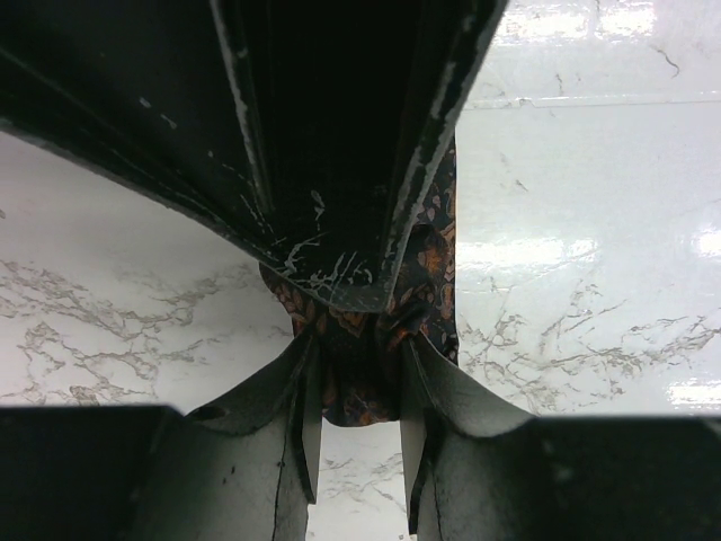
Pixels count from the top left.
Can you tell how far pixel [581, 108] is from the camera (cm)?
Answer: 15.0 centimetres
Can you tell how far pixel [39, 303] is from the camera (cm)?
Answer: 17.0 centimetres
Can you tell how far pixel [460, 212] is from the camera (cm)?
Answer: 16.0 centimetres
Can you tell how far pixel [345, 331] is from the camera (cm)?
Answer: 11.9 centimetres
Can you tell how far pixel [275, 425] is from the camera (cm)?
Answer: 6.5 centimetres
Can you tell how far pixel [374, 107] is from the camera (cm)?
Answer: 5.7 centimetres
